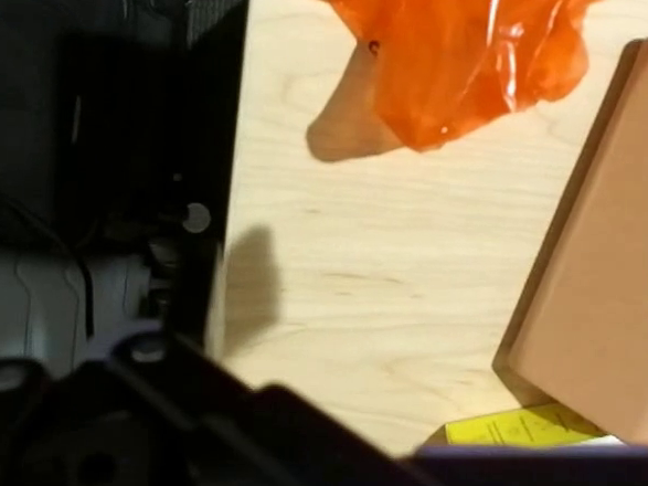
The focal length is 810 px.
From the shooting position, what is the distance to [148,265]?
0.997 meters

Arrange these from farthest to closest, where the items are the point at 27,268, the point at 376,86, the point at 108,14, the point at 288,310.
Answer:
the point at 27,268, the point at 108,14, the point at 288,310, the point at 376,86

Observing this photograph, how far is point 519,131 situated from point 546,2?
0.061m

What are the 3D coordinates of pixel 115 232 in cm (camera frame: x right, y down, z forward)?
(-24.7, -1.3, 94.9)

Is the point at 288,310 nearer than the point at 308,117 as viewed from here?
No

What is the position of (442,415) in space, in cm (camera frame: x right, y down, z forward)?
(5.8, 8.5, 40.7)

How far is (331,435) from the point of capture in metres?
0.092

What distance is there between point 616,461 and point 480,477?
0.017 m

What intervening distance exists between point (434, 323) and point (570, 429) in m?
0.082

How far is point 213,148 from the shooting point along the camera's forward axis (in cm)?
108.8

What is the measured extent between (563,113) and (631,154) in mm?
33

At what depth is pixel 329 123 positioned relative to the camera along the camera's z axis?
0.345 m

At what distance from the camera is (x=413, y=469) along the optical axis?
8.7 cm

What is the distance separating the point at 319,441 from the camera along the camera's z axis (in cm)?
9.1

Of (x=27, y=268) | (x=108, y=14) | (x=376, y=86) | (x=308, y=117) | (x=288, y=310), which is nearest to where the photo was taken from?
(x=376, y=86)

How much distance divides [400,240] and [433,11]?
0.107m

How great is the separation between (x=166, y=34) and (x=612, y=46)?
0.618 meters

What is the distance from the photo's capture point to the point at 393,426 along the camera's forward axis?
16.00 inches

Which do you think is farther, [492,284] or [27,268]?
[27,268]

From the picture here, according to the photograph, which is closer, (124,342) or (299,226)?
(124,342)

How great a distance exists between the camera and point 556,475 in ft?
0.317

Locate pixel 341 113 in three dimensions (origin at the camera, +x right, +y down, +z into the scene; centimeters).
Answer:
(0.7, -5.6, 34.4)

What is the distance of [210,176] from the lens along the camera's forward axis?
1.098 meters
